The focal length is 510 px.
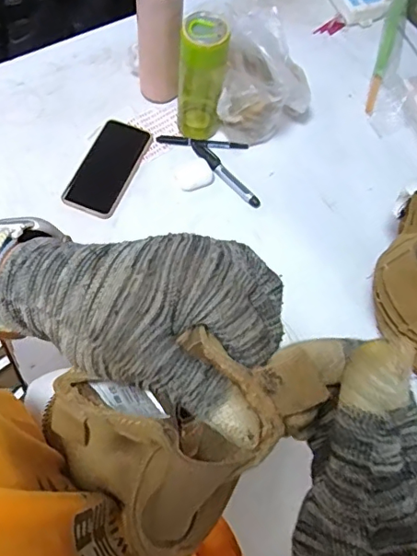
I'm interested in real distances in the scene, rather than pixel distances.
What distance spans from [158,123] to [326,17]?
0.405m

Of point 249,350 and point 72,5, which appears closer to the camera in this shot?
point 249,350

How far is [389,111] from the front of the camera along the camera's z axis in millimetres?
856

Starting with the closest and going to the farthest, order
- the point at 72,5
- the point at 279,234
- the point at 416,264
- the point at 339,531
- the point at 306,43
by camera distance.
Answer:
1. the point at 339,531
2. the point at 416,264
3. the point at 279,234
4. the point at 306,43
5. the point at 72,5

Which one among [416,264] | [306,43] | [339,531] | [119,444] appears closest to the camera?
[339,531]

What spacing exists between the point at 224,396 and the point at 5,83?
806mm

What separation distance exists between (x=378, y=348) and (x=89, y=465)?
0.680 feet

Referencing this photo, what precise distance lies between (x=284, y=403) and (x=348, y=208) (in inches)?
24.48

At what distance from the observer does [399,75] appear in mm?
905

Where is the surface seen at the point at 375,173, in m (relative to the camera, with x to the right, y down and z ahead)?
(0.264, -0.166, 0.821)

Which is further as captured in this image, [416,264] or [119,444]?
[416,264]

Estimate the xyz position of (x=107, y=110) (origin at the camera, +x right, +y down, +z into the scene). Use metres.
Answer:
(-0.165, -0.273, 0.825)

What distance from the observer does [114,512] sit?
31.6cm

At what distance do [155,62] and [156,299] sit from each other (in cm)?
65.3

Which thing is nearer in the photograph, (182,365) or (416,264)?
(182,365)

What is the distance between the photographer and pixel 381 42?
36.79 inches

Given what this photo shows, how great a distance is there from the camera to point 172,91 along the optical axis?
0.820 meters

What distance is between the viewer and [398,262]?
0.560 meters

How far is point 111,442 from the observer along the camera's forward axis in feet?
1.034

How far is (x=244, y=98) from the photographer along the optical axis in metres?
0.688

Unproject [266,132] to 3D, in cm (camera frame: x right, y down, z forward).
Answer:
(9.1, -22.9, 80.3)

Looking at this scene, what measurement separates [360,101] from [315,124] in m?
0.097

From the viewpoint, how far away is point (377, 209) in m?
0.790
